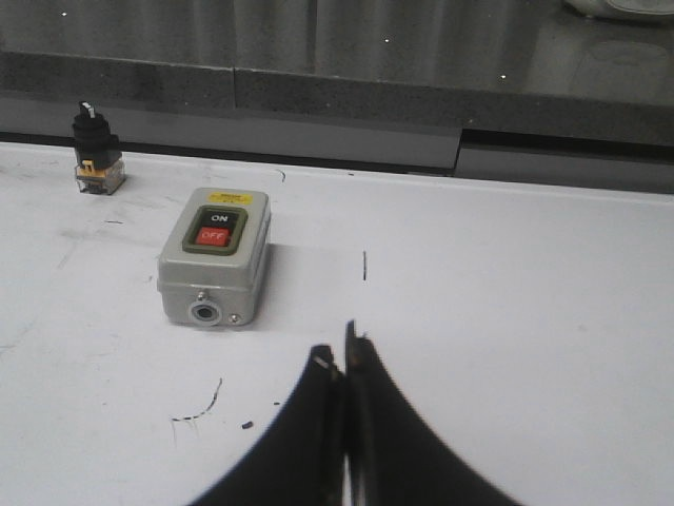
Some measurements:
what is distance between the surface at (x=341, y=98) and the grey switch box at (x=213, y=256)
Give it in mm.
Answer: 241 mm.
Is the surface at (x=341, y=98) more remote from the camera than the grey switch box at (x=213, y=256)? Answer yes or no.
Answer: Yes.
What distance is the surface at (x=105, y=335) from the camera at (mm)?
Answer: 320 mm.
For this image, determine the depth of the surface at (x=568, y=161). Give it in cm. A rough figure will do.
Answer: 53 cm.
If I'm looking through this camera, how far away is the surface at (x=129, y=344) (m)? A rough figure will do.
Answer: 0.32 m.
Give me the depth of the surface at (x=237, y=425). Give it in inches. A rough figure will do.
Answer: 11 in.
